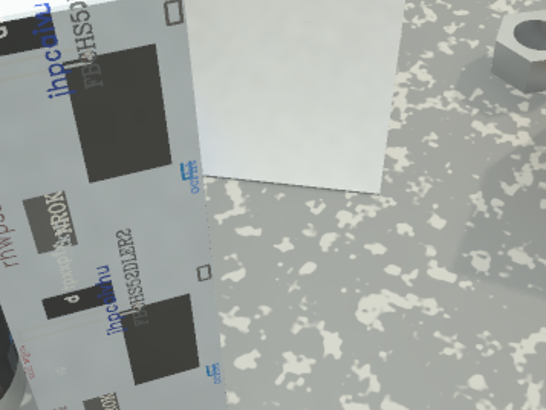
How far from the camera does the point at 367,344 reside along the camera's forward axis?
0.381 meters

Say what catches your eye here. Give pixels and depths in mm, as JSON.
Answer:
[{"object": "nut", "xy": [529, 63], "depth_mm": 465}, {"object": "box", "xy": [63, 112], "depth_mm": 228}]

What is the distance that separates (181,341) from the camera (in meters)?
0.304

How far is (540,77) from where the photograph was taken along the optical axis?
1.549ft

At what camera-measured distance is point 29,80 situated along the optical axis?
219 mm

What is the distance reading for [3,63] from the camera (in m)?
0.214

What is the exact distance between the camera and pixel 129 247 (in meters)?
0.267

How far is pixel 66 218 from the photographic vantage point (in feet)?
0.827
